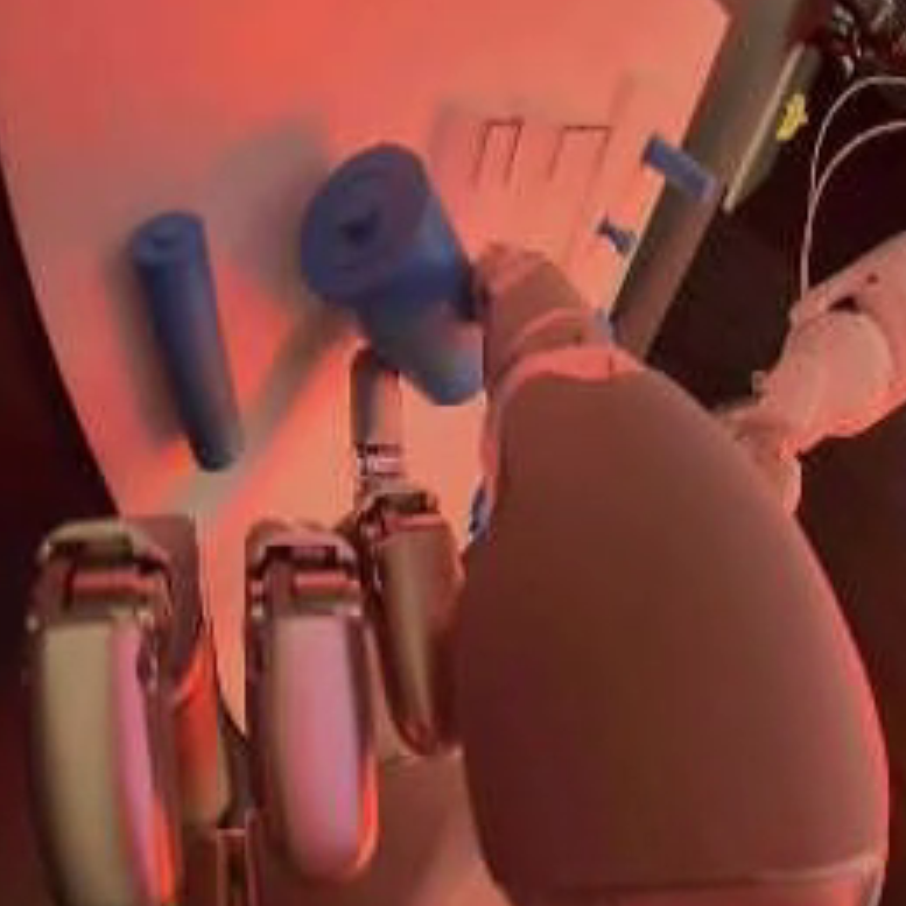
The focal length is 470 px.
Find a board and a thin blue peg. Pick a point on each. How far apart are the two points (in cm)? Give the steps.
Board: pixel (253, 26), depth ~ 6.7 cm
Thin blue peg: pixel (190, 330), depth ~ 7.7 cm
Difference in the image plane ~ 4.8 cm
Depth difference = 7.7 - 6.7 = 1.0 cm
Distance = sqrt(difference in the image plane**2 + depth difference**2) = sqrt(4.8**2 + 1.0**2) = 4.9 cm
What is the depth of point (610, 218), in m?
0.270
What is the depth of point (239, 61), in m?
0.069
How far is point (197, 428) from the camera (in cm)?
9.4
